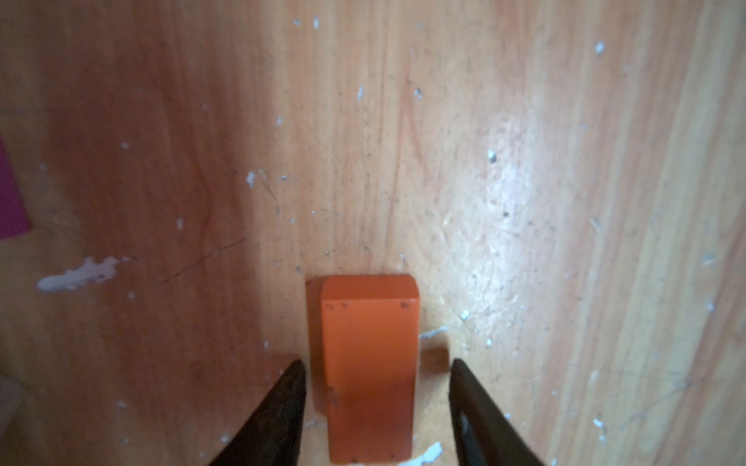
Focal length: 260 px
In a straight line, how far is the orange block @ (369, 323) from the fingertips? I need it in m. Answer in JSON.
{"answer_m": 0.029}
